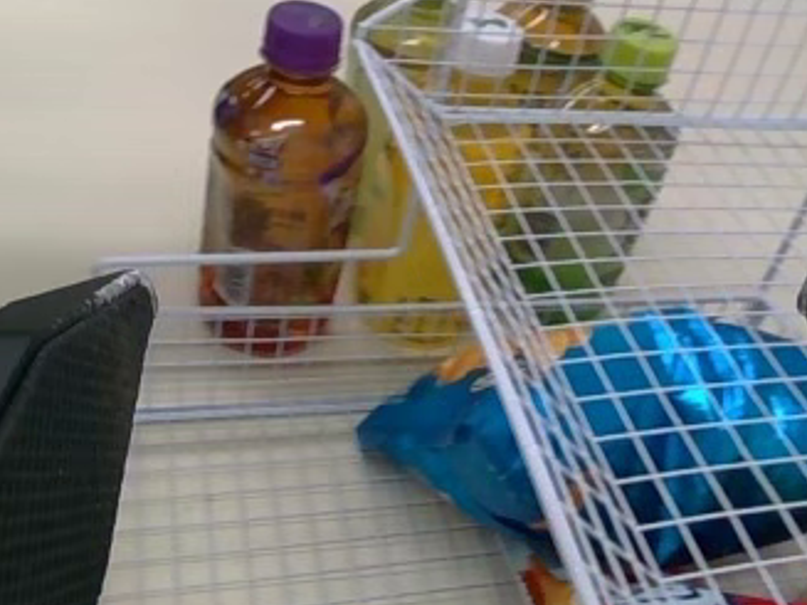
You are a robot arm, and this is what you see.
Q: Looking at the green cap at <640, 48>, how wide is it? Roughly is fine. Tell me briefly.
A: Around 1 inch, I'd say.
